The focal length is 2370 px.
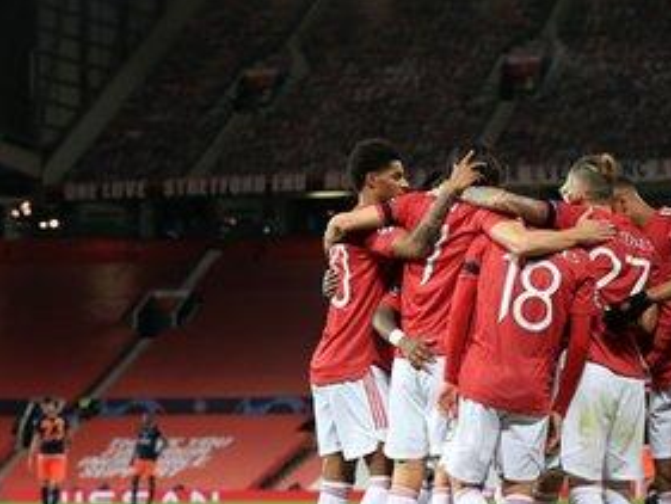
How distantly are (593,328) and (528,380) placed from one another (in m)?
0.76

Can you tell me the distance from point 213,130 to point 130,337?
24.0ft

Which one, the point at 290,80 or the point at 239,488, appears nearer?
the point at 239,488

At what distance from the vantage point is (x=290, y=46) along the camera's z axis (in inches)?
2776

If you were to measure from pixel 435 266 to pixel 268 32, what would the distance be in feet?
188

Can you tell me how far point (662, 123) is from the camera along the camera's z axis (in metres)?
63.3

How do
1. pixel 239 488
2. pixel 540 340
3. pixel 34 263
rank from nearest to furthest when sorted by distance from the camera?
pixel 540 340 < pixel 239 488 < pixel 34 263

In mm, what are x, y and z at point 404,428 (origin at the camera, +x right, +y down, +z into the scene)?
(409, 1047, 14093)

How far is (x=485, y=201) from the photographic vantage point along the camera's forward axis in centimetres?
1336

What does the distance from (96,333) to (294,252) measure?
6.23m

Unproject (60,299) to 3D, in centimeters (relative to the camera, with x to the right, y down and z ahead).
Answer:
(-773, 135, 6655)

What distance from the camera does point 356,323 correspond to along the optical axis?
47.2ft

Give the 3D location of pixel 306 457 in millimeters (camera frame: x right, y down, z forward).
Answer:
(-700, 5012, 57934)

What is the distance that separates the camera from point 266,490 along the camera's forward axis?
5722 cm

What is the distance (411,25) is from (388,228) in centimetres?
5647

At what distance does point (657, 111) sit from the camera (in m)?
63.7

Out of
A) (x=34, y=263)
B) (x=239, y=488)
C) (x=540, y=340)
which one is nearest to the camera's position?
(x=540, y=340)

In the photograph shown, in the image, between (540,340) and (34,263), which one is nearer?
(540,340)

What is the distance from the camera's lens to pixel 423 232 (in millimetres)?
13540

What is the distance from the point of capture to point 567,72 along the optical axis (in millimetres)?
66380

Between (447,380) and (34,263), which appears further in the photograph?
(34,263)

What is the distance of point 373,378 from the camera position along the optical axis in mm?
14364

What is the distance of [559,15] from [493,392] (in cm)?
5614
